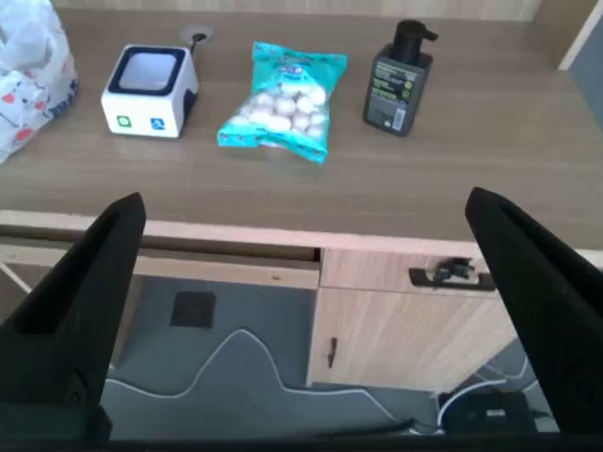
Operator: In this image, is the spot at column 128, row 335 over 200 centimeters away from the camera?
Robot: No
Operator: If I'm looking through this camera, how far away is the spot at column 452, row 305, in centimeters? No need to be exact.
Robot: Roughly 63 centimeters
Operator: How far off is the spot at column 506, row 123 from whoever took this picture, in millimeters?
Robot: Roughly 577 millimeters
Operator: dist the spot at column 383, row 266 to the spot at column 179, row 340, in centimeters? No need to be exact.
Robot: Roughly 78 centimeters
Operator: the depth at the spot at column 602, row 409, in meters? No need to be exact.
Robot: Roughly 0.08 meters
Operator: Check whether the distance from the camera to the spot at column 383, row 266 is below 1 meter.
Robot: Yes
